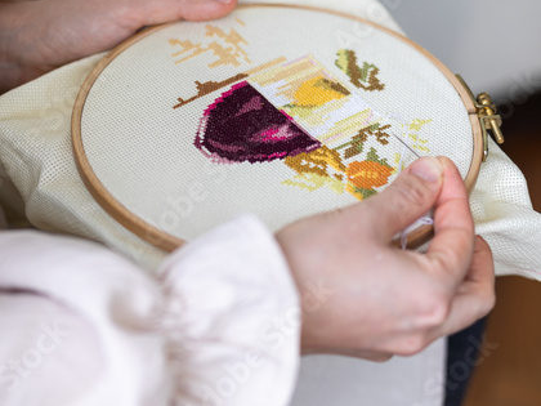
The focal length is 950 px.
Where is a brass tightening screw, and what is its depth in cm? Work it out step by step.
Location: (491, 116)
Endpoints: (482, 92), (501, 143)
Size in pixels = √((501 - 482)² + (143 - 92)²) = 54 px
Actual size ≈ 3.1 cm
Depth = focal length × actual size / size in pixels = 950 × 3.1 / 54 = 54.5 cm
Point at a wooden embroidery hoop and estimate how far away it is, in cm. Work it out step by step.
Location: (171, 240)
Endpoints: (75, 155), (496, 116)
Size in pixels = √((496 - 75)² + (155 - 116)²) = 423 px
Actual size ≈ 21.8 cm
Depth = focal length × actual size / size in pixels = 950 × 21.8 / 423 = 49.0 cm
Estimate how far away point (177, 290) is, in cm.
42.7
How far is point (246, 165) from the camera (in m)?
0.506
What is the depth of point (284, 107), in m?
0.537
